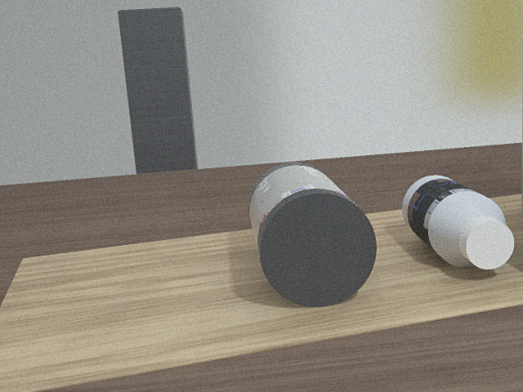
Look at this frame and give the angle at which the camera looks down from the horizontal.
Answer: 11°.
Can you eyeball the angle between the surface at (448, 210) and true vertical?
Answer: 41°.
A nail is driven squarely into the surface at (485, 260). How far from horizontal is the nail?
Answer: 0°.
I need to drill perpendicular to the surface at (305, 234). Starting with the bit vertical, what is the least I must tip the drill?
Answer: 90°.
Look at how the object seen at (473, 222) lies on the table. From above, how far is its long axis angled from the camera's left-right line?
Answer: 87°.
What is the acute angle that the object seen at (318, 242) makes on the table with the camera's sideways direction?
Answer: 86°.
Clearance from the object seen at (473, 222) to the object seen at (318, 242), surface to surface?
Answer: 4.7 cm.
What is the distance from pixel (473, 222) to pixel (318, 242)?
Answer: 9.9 cm.
